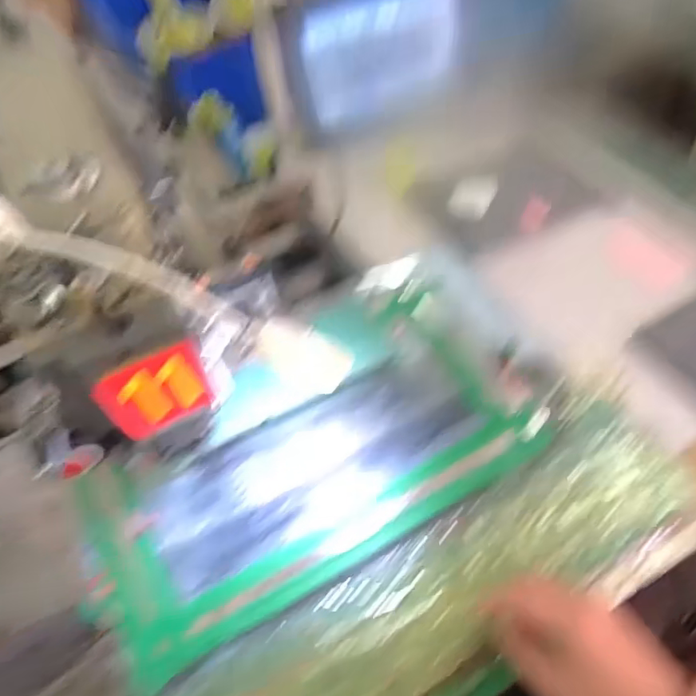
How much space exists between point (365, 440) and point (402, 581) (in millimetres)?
152

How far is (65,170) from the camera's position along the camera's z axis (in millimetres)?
497

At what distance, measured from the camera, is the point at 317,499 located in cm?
54.3

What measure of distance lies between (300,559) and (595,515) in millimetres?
282

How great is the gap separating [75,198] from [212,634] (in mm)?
385

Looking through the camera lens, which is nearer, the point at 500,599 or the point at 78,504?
the point at 500,599

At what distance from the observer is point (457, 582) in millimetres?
460

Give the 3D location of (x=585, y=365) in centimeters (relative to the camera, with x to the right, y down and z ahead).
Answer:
(26.7, 2.0, 58.8)

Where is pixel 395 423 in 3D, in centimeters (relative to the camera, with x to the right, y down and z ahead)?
(5.2, 8.1, 57.2)

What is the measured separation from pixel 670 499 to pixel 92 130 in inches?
27.11

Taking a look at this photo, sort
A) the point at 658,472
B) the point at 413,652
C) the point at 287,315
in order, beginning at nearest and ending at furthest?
the point at 413,652
the point at 658,472
the point at 287,315

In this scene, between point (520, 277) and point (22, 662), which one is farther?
point (520, 277)

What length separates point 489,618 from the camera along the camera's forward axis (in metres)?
0.43

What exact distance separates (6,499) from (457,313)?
537 mm

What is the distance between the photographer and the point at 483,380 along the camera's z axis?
0.58 m

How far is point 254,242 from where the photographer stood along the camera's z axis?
78.8 centimetres

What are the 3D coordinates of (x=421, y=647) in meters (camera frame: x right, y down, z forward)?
(0.063, 0.257, 0.436)

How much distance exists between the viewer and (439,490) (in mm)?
520

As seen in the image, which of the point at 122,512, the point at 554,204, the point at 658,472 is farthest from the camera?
the point at 554,204

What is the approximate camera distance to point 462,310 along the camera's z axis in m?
0.70

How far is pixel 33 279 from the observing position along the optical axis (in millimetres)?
406

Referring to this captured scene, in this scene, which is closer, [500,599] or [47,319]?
[47,319]

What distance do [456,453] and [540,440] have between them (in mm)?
87
